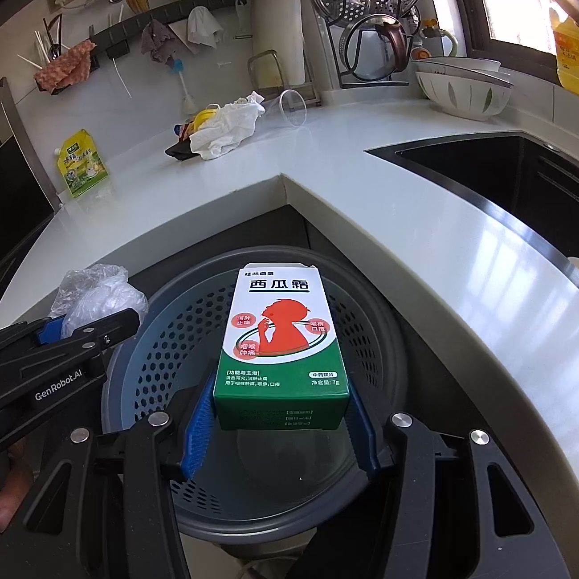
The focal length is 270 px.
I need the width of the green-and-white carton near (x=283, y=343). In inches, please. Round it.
~2 in
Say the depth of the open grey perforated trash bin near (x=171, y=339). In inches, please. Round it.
~12 in
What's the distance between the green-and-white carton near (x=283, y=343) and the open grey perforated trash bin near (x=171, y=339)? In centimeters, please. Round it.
~23 cm
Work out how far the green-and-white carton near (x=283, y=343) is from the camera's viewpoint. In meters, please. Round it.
~0.12 m
